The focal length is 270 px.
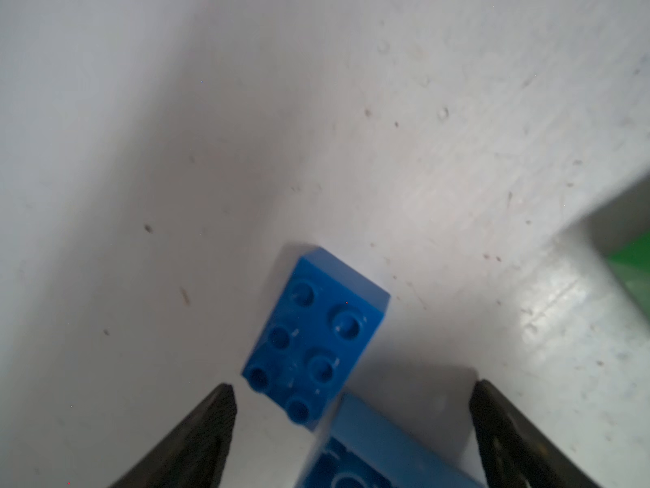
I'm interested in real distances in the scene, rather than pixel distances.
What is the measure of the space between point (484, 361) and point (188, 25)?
0.162 metres

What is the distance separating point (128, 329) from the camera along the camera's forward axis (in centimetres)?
14.4

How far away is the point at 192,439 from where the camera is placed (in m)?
0.076

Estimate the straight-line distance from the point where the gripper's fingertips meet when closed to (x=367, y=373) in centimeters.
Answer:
1.3

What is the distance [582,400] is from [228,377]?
13.4cm

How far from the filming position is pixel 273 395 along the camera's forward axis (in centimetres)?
9.6

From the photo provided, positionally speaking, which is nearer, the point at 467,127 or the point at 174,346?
the point at 467,127

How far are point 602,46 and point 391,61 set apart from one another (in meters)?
0.059

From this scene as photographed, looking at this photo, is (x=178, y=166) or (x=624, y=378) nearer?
(x=624, y=378)

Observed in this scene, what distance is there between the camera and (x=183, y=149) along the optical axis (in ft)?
0.392

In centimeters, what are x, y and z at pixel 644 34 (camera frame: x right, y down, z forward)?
(8.6, -5.3, 6.5)

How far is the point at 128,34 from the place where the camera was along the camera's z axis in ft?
0.398

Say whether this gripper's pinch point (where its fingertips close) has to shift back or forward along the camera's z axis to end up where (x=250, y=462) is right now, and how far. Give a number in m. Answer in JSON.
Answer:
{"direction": "forward", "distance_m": 0.034}

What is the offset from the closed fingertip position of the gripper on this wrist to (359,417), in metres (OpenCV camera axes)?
(0.004, 0.010, 0.003)

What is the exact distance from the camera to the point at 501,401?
0.254 feet

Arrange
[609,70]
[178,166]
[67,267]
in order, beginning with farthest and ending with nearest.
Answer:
[67,267]
[178,166]
[609,70]

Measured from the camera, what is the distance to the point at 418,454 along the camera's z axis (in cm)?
9.6

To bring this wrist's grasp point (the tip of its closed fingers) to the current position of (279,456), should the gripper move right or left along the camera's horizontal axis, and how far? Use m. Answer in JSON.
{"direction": "left", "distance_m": 0.028}

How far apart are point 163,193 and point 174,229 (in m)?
0.015

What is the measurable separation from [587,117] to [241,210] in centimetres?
11.9

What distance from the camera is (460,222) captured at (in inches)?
3.42

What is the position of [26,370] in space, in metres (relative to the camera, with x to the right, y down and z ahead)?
(-0.169, 0.067, 0.173)

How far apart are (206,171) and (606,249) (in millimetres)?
143

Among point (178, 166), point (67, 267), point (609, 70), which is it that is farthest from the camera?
point (67, 267)

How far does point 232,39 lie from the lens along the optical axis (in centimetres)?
10.6

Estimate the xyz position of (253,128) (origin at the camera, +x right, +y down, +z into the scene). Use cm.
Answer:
(-2.7, -4.2, 10.8)

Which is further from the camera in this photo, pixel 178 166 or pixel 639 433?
pixel 178 166
